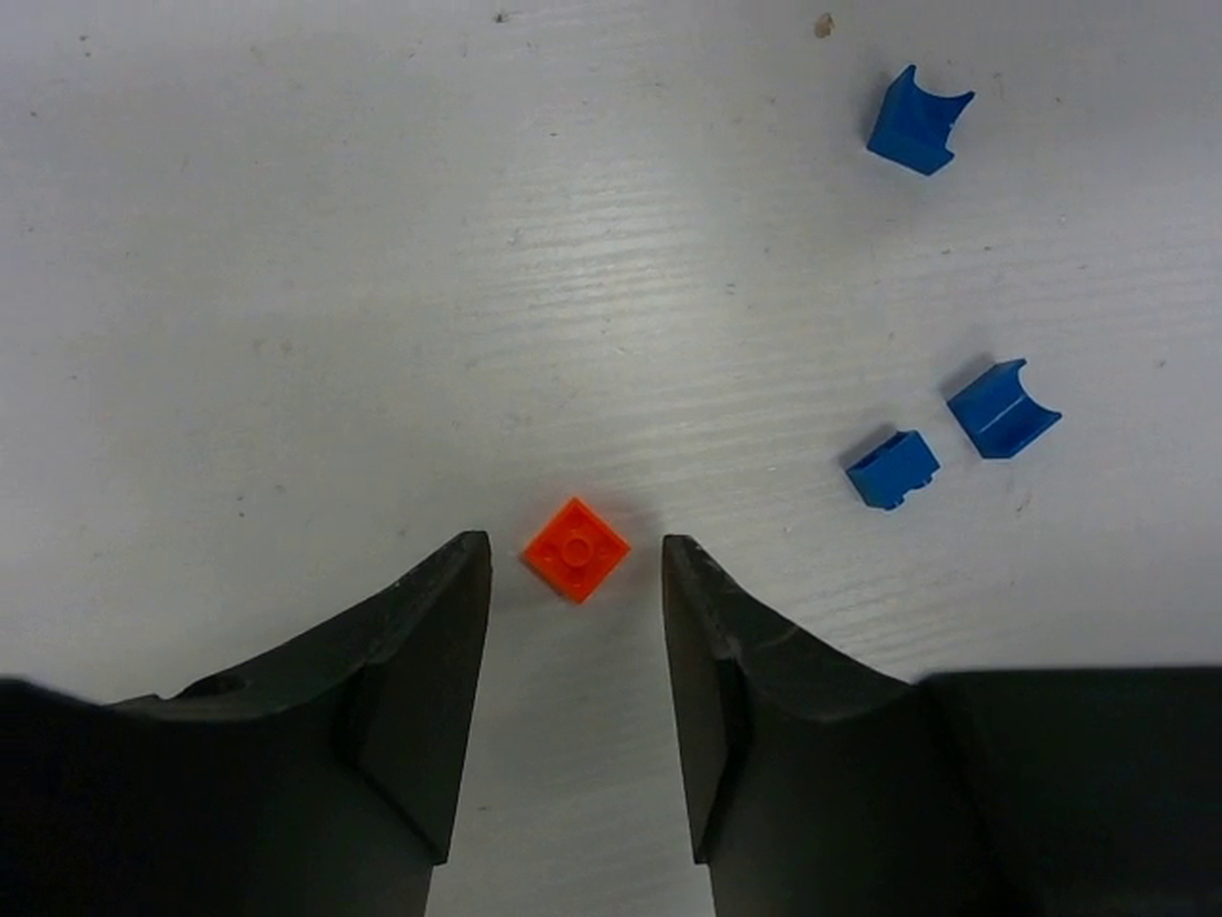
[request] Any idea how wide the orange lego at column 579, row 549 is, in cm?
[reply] approx. 1.6 cm
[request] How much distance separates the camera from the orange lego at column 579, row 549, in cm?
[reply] approx. 15.5 cm
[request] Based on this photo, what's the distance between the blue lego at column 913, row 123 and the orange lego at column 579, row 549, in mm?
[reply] approx. 115 mm
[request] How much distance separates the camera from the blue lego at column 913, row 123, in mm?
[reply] approx. 158 mm
